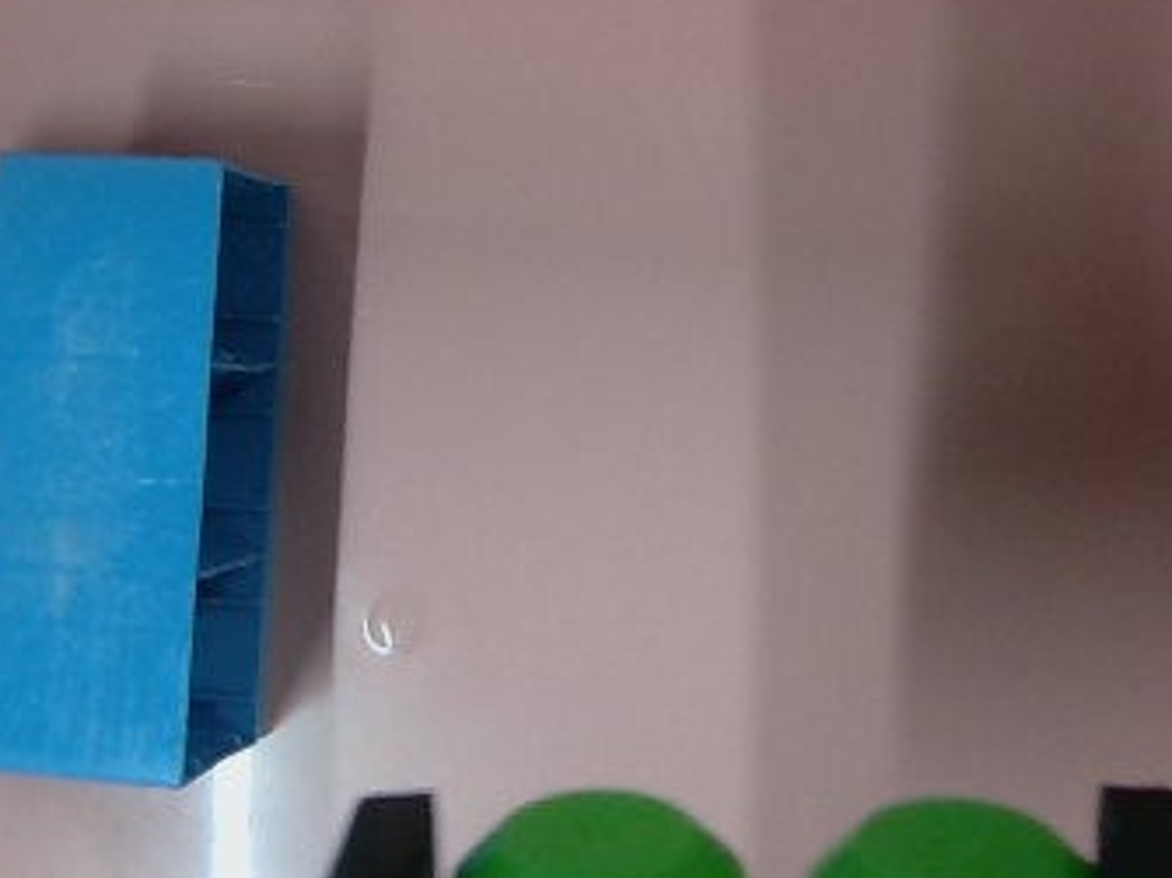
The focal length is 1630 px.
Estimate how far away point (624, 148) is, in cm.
27.4
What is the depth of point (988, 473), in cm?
26.6
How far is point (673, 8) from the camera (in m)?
0.274
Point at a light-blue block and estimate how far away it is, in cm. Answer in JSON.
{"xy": [96, 459], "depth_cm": 24.8}
